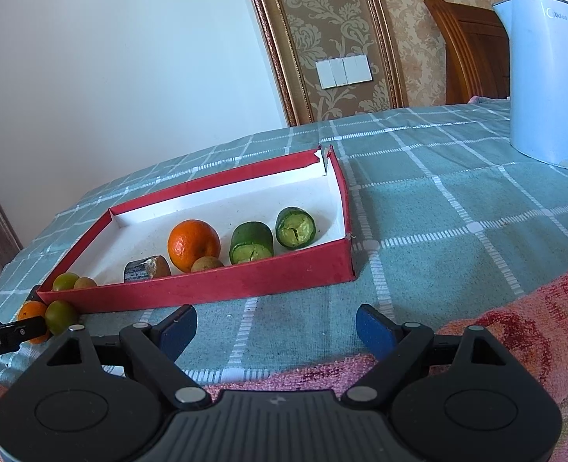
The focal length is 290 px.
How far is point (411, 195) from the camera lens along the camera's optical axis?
0.255m

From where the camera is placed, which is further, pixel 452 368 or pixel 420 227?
pixel 420 227

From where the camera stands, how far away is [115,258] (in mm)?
293

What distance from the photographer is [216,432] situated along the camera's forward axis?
43mm

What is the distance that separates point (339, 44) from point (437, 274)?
2.622ft

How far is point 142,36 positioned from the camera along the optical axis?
0.670 meters

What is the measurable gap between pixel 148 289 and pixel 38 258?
399mm

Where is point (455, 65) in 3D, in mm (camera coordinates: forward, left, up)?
(743, -581, 560)

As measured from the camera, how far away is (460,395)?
49 mm

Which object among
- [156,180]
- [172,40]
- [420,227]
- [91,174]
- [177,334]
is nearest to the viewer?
[177,334]

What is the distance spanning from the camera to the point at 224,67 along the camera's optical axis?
2.533 feet

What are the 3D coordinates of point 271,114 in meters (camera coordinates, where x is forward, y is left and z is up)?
(0.866, 0.038, 0.364)

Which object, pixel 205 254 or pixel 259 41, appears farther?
pixel 259 41

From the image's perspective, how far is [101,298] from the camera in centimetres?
19.8

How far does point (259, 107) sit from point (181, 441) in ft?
2.998

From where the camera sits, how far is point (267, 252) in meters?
0.201

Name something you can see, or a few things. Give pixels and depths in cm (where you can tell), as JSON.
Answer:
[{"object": "white electric kettle", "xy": [549, 80]}, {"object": "pink towel", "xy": [514, 330], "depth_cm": 9.9}]

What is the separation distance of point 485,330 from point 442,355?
0.69 inches
